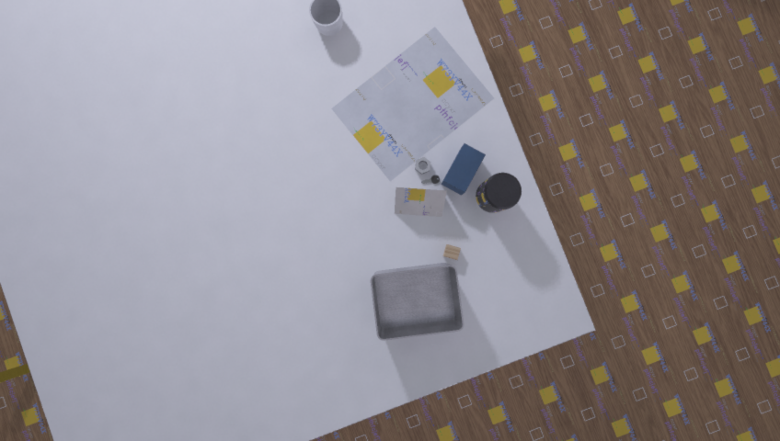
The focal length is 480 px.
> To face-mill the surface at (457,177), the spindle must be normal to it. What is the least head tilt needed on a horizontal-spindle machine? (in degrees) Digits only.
90
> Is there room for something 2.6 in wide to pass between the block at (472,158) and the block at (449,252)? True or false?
true
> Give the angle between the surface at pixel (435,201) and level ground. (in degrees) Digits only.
54
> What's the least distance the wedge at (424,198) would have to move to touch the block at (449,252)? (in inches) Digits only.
2.4
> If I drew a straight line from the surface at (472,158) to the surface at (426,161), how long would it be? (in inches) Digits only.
4.0
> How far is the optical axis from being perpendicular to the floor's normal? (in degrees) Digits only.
87
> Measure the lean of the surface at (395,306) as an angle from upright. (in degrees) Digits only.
90
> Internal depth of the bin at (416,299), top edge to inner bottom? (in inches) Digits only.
4.5
